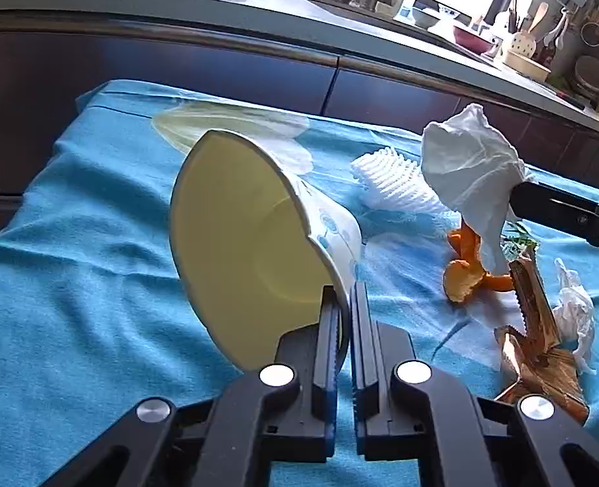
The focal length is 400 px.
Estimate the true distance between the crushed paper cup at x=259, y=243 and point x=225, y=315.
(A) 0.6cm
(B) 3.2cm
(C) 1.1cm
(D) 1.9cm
(B)

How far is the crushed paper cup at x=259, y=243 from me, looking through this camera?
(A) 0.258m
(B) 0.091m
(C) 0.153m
(C)

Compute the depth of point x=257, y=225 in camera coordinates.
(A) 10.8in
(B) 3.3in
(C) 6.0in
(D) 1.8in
(C)

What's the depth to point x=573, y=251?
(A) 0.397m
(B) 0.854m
(A)

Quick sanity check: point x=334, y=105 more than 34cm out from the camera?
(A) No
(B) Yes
(B)

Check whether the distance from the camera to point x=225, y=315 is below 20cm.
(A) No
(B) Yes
(B)

